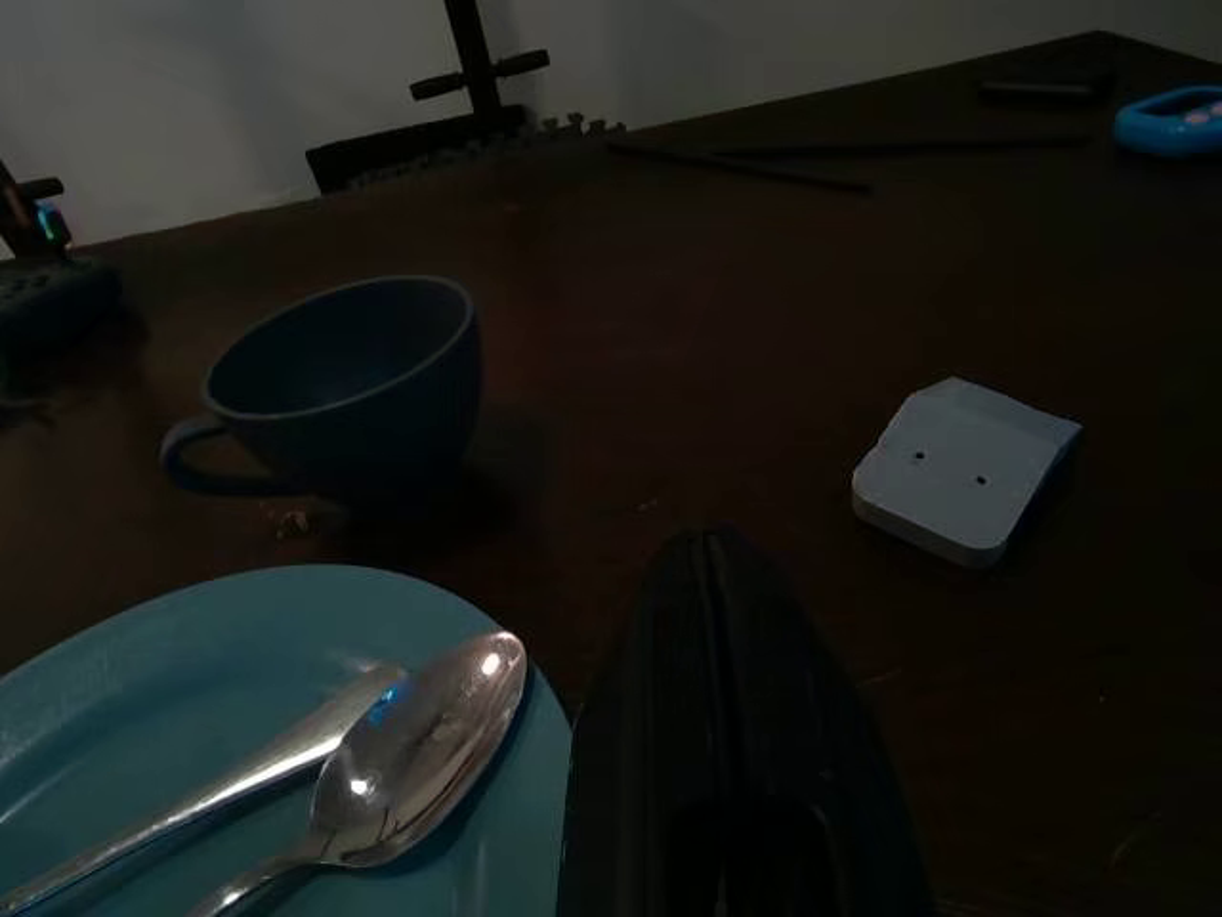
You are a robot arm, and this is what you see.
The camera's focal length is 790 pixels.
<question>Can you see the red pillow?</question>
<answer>No</answer>
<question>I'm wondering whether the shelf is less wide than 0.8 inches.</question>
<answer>This photo doesn't show any shelf.</answer>
